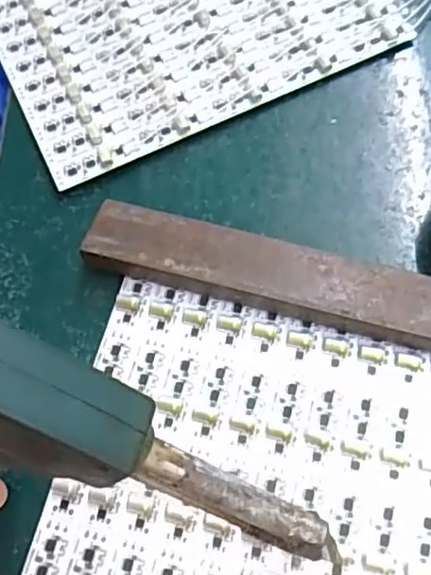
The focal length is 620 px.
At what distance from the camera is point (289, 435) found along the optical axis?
0.945 feet

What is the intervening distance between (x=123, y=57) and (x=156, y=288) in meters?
0.160

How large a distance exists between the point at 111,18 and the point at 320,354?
258 millimetres

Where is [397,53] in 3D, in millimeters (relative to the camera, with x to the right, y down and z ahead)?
(109, -140, 365)

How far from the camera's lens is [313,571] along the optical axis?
26.6 cm

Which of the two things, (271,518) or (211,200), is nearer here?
(271,518)

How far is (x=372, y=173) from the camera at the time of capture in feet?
1.111

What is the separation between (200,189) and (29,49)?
0.512 feet

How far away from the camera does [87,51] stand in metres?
0.402

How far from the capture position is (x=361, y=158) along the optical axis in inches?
13.50

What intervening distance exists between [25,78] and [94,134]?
0.073 m

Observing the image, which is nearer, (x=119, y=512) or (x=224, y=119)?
(x=119, y=512)

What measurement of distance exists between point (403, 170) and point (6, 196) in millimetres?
228

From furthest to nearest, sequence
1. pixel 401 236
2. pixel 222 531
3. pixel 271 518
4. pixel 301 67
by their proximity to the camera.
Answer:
pixel 301 67, pixel 401 236, pixel 222 531, pixel 271 518

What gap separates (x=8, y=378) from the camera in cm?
17.9

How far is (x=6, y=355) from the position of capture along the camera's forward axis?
0.593ft

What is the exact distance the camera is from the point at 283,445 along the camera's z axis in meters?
0.287

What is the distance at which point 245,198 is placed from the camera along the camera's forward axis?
344 millimetres

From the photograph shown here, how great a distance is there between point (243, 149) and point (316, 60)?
0.070 m

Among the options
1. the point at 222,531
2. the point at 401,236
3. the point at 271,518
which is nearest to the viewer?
the point at 271,518

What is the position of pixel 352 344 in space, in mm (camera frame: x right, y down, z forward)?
(68, 28, 301)

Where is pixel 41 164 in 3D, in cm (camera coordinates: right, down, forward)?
(-10.1, -7.2, 37.4)
